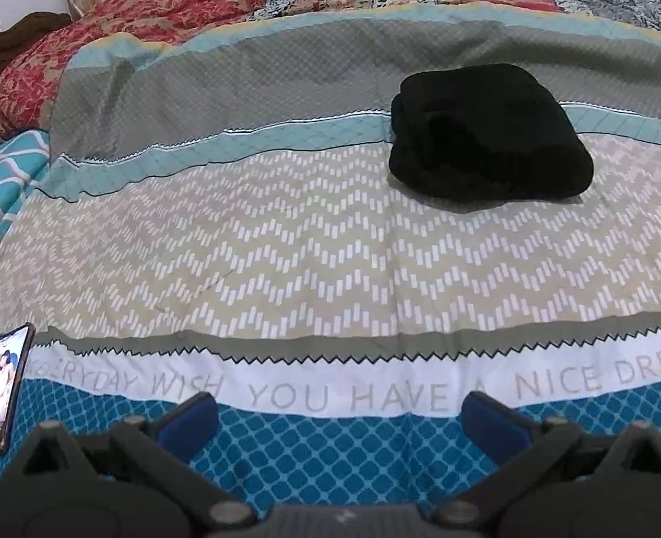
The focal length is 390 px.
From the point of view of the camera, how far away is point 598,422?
0.183 meters

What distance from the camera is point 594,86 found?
0.480 metres

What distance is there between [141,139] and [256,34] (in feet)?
0.911

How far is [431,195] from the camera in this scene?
36.2cm

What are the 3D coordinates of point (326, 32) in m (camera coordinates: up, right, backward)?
(0.404, -0.011, -0.576)

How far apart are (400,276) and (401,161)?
0.118 m

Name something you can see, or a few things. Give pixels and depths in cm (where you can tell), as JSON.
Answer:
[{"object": "phone", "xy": [4, 388]}, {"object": "pants", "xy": [489, 132], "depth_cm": 31.7}, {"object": "bed", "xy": [314, 249], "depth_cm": 33.2}]

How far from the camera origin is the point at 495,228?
31.9cm

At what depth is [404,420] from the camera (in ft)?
0.720

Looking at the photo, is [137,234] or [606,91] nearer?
[137,234]

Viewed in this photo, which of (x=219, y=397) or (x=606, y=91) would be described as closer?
(x=219, y=397)

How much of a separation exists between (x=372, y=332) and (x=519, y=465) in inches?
8.03

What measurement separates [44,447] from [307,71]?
2.101 feet

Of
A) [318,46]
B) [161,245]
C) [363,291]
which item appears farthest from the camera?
[318,46]

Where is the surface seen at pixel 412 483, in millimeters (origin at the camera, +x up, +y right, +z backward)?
(-120, 46, -192)

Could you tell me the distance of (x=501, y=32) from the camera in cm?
51.8

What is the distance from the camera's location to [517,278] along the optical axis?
0.277 m

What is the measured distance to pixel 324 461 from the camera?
210 mm
